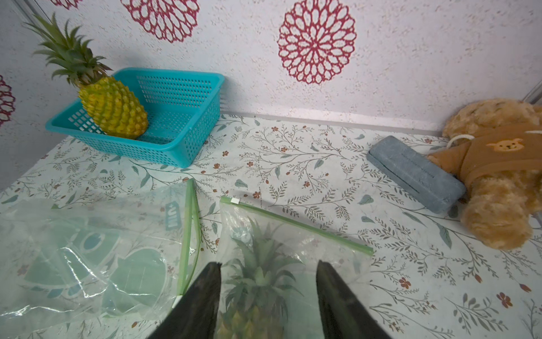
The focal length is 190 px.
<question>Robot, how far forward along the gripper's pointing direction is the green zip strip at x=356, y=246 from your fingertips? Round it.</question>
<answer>The green zip strip at x=356, y=246 is 7in ahead.</answer>
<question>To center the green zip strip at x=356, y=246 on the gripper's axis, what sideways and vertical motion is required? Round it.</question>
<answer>To center the green zip strip at x=356, y=246 on the tool axis, the gripper moves 6in right and 7in down.</answer>
